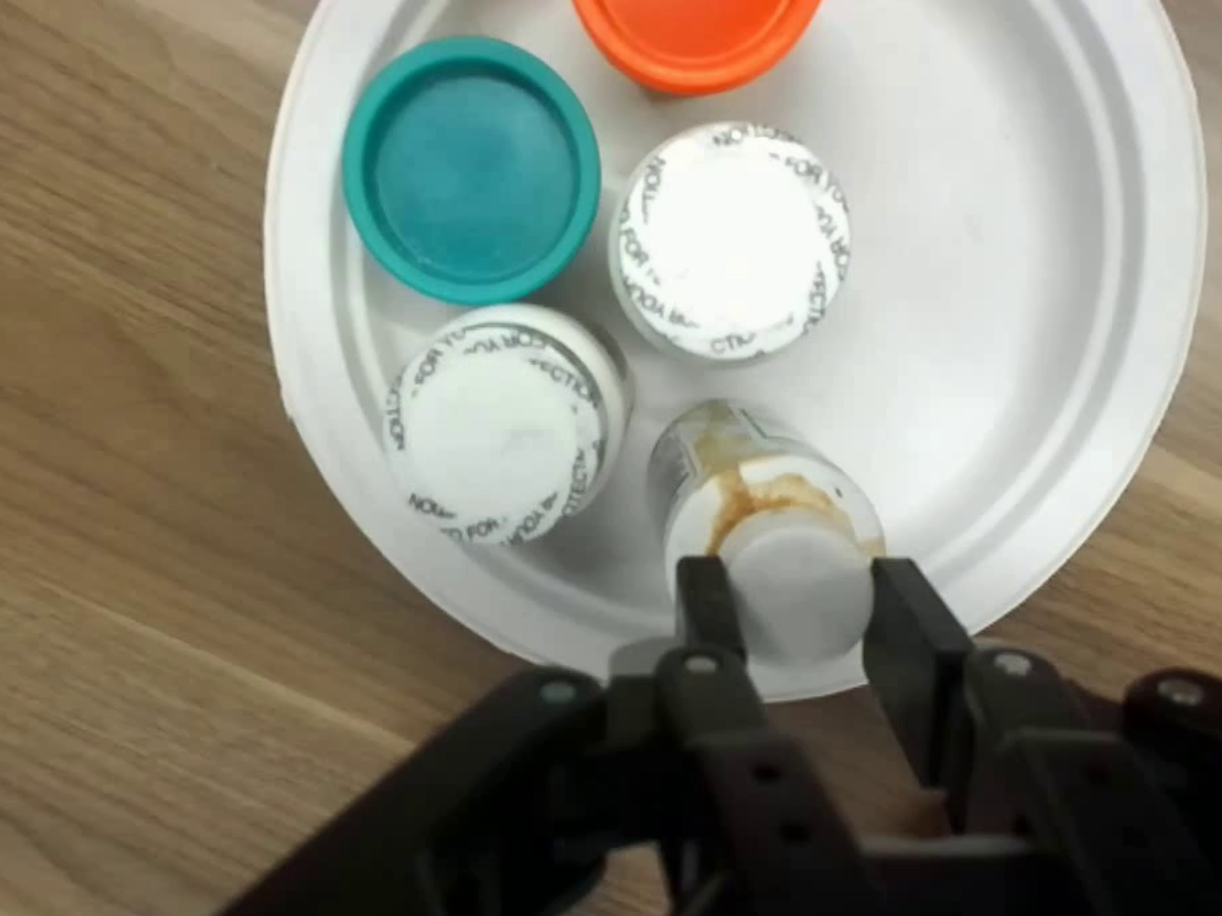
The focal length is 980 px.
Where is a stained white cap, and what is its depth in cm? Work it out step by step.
Pixel: (794, 558)
Endpoints: (781, 510), (824, 659)
Size in pixels = √((824 − 781)² + (659 − 510)²) = 155 px
Physical size ≈ 2.6 cm
Depth = focal length × physical size / size in pixels = 980 × 2.6 / 155 = 16.4 cm
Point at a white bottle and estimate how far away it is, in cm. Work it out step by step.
Pixel: (507, 400)
Endpoints: (431, 524), (579, 324)
Size in pixels = √((579 − 431)² + (524 − 324)²) = 249 px
Physical size ≈ 4.6 cm
Depth = focal length × physical size / size in pixels = 980 × 4.6 / 249 = 18.1 cm
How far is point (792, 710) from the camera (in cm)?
27.1
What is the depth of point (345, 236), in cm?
23.7
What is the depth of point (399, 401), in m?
0.17
